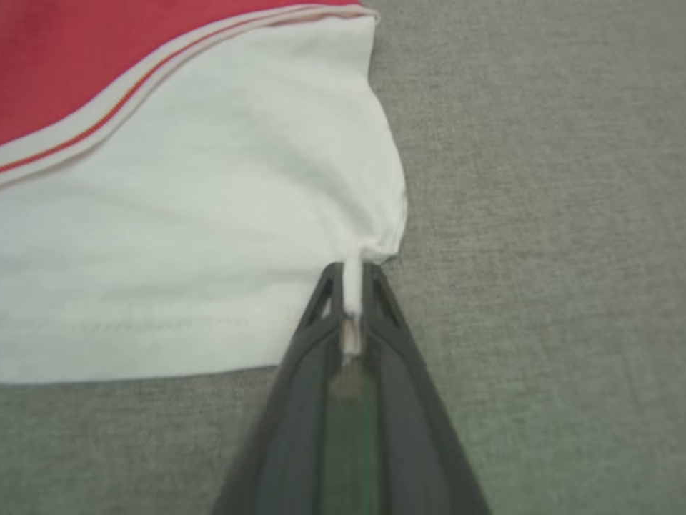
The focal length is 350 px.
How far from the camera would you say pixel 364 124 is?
0.111 m

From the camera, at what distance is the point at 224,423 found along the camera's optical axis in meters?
0.086

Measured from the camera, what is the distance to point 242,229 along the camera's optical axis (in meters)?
0.099

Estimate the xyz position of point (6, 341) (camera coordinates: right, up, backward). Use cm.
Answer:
(-8.6, -2.2, -8.9)

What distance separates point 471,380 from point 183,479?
2.89 inches

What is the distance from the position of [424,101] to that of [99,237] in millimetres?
109

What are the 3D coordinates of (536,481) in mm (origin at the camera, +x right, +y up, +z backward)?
(46, -54, -81)

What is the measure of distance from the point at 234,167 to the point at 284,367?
0.205 ft

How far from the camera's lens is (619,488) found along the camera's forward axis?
8.0 centimetres

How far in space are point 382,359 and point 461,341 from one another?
30 mm

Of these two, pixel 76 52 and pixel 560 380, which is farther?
pixel 76 52

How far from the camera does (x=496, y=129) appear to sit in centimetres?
11.6

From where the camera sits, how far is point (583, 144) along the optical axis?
0.375 feet

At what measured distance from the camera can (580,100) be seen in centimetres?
12.2

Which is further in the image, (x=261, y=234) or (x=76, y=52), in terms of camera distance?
(x=76, y=52)

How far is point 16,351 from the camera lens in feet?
0.292

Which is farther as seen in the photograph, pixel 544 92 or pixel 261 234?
pixel 544 92

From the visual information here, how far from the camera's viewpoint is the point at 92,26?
0.123 m

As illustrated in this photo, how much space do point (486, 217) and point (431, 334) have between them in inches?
1.57

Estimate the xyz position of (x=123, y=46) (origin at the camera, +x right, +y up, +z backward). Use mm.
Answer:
(-75, 72, -119)

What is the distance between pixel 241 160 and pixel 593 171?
0.371 ft
